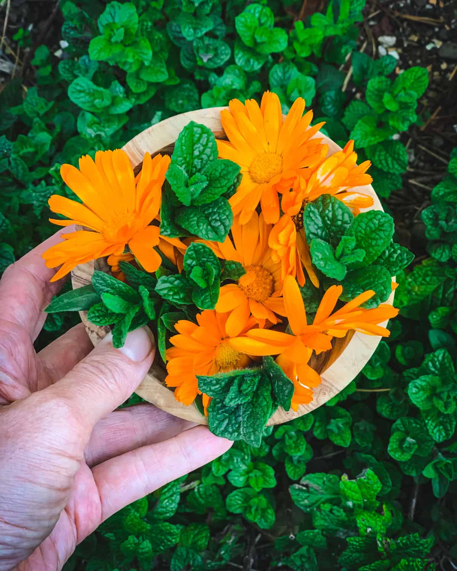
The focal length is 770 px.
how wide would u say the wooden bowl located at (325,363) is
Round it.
14 cm
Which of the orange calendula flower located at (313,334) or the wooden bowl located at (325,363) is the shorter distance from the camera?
the orange calendula flower
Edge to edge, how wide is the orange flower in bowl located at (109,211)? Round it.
7 cm
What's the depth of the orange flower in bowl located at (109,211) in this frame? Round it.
33 cm
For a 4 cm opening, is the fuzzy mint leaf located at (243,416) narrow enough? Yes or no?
yes
